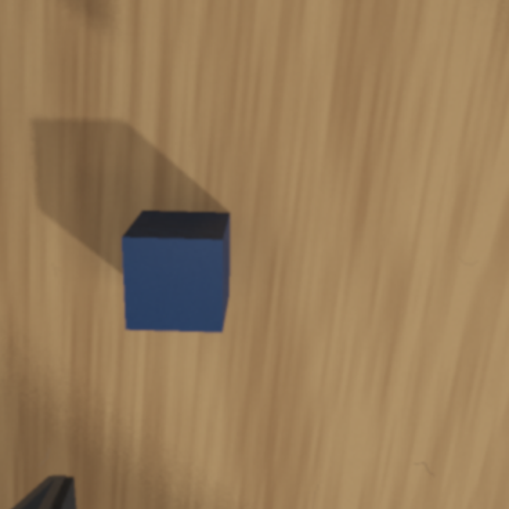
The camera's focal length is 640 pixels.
Given pixel (440,291) and the cube, the closer one to the gripper is the cube.
